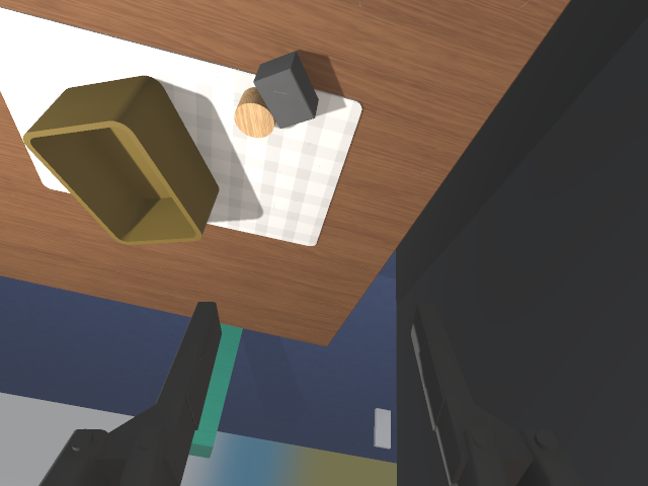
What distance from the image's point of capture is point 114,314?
238.1 centimetres

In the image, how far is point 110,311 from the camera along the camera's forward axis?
7.727 ft

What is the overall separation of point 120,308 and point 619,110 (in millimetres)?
2427

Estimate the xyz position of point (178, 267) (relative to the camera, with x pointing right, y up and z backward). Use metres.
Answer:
(-0.246, -0.042, -0.691)

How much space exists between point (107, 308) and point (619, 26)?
2510 millimetres

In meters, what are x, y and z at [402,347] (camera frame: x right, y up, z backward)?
(0.173, -0.231, -0.898)

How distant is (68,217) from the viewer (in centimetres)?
61.3

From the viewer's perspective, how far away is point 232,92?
0.416m

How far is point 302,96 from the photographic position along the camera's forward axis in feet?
1.225

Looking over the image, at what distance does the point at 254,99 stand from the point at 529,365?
444mm

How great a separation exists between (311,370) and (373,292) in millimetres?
1089

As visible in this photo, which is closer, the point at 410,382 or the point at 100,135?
the point at 100,135

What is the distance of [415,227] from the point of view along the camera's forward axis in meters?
1.004

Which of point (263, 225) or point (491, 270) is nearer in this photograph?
point (263, 225)

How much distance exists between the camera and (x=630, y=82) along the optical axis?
1.503ft

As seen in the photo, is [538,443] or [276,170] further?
[276,170]

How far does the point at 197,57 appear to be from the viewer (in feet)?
1.289
